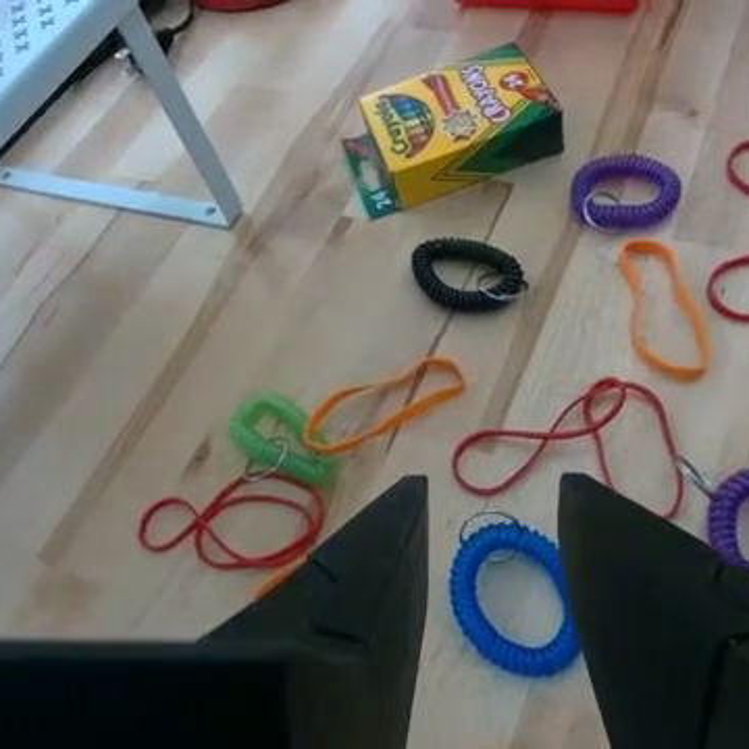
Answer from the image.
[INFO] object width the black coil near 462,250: 53 millimeters
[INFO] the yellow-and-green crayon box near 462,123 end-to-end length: 119 millimeters
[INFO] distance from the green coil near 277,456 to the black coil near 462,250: 136 millimeters
